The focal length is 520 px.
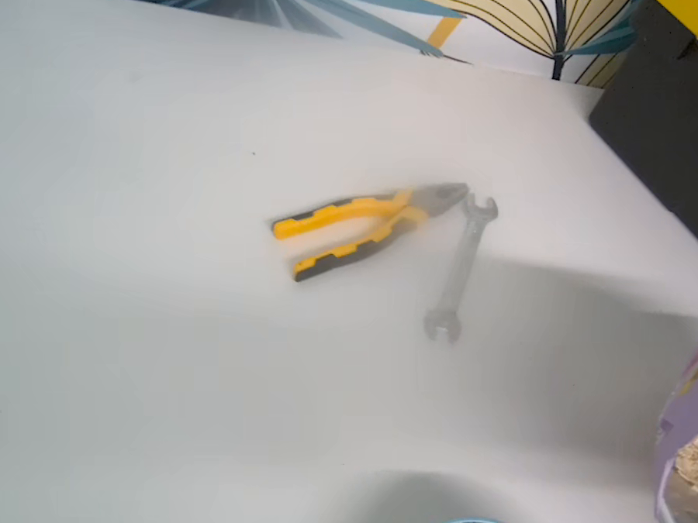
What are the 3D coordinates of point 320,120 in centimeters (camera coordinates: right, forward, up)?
(-2.7, 49.3, 12.3)

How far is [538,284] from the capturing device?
1.440 ft

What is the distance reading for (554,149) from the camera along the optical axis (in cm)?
53.4

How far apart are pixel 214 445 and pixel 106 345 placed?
0.097 m

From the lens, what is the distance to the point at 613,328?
428 mm

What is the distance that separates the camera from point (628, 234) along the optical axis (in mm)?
489

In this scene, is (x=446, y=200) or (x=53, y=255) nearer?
(x=53, y=255)

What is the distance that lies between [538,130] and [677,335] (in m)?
0.228

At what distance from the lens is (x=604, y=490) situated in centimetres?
35.5

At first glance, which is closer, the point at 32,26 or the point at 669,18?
the point at 669,18

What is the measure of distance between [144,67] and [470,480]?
1.421 feet

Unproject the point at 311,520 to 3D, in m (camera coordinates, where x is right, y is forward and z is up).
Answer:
(-0.023, 0.311, -0.148)

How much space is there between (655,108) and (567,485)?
0.333m

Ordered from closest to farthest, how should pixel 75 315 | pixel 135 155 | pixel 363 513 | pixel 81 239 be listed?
pixel 363 513
pixel 75 315
pixel 81 239
pixel 135 155

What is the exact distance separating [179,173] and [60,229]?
99 millimetres

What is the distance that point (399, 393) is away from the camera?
1.196 ft

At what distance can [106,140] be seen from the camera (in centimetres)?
43.4

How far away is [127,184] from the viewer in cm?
41.5

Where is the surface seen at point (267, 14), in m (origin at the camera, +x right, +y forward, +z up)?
(-0.086, 0.557, 0.243)

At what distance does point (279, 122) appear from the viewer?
48.1 cm

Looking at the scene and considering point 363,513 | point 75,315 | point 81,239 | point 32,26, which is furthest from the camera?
point 32,26

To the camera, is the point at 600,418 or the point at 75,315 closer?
the point at 75,315

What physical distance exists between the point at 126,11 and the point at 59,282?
29.6cm
